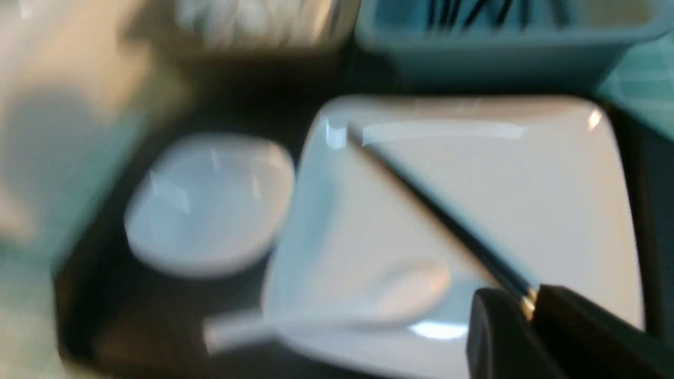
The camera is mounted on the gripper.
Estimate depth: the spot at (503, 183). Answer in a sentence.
It's 12.3 in away.

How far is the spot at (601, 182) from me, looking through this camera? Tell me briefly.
12.0 in, roughly.

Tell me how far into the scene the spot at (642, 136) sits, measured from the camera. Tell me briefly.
Around 12.0 in.

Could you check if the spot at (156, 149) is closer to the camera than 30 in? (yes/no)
yes

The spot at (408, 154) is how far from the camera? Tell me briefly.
Close to 12.4 in.

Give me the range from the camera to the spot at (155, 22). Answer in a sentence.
I'd say 13.1 in.

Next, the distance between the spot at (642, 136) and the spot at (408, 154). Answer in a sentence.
I get 5.8 in.

